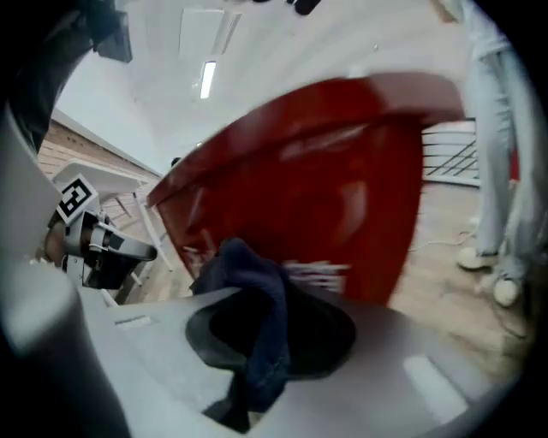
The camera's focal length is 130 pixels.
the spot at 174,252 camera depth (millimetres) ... 1318
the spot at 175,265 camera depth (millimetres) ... 1004
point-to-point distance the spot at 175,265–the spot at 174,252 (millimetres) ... 425
